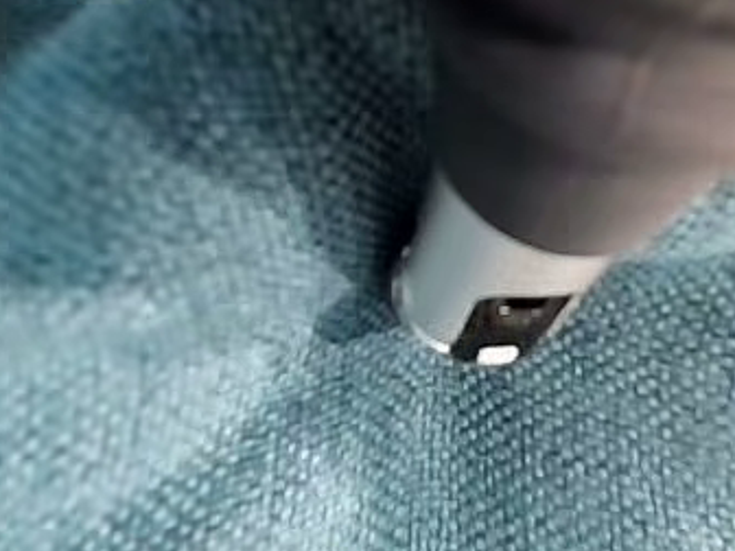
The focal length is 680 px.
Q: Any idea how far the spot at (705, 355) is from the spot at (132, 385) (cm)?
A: 8.8 cm.
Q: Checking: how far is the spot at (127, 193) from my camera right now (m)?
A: 0.092 m.
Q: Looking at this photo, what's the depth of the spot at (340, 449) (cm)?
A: 11.1 cm.
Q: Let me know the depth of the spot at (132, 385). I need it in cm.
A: 10.2 cm.
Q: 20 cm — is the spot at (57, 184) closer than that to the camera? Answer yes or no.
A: Yes.
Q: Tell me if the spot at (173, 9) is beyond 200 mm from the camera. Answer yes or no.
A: No.
